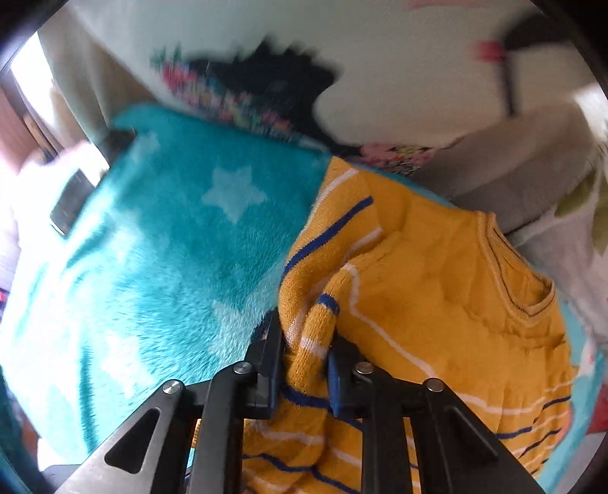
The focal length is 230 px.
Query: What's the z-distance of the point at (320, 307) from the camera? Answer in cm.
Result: ~9.2 centimetres
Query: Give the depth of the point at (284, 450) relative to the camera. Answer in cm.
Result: ~7.9 centimetres
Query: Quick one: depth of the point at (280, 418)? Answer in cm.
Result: ~7.8 centimetres
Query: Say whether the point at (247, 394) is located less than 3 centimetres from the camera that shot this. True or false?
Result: false
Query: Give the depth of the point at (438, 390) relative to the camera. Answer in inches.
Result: ~2.4 inches
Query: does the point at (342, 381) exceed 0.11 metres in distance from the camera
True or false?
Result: false
